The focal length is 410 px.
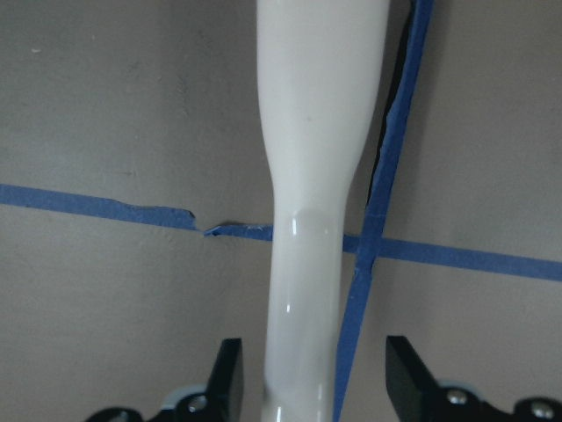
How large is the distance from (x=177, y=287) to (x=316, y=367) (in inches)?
3.96

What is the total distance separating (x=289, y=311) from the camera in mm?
124

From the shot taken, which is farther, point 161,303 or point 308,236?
point 161,303

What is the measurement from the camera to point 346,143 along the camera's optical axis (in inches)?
4.74

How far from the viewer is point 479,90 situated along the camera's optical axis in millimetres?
169

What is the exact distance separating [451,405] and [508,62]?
13.5 centimetres

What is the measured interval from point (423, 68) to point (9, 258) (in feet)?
0.702

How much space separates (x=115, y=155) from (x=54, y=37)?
53mm

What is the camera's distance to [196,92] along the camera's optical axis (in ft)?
0.572

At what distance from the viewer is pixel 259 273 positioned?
0.200 m

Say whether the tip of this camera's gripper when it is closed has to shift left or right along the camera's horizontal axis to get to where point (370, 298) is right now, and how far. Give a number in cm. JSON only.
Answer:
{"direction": "right", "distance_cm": 3.1}

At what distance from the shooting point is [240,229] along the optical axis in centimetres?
19.3

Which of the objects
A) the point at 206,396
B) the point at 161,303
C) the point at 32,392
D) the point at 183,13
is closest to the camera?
the point at 206,396

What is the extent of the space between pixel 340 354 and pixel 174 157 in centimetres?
13.0

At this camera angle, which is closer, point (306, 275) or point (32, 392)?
point (306, 275)

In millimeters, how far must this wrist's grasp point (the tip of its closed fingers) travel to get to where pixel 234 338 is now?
55

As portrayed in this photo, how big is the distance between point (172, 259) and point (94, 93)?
8.3 cm

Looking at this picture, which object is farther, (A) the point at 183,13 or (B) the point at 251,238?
(B) the point at 251,238

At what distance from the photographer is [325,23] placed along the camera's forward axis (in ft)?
0.365

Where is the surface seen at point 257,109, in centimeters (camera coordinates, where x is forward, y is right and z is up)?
(17.6, -1.0, 4.4)

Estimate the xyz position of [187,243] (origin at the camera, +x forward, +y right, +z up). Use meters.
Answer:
(0.196, -0.046, -0.015)

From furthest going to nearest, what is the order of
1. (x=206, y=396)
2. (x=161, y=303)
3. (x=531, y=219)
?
(x=161, y=303) > (x=531, y=219) > (x=206, y=396)

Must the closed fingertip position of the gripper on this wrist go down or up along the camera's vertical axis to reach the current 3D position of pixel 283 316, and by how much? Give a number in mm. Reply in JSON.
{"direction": "up", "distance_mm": 26}

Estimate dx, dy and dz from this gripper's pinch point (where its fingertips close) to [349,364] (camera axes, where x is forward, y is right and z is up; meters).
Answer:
(0.054, 0.023, -0.022)

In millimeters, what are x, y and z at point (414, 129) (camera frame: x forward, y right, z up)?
(175, 57, 36)

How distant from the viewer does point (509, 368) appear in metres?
0.211

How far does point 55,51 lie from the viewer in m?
0.171
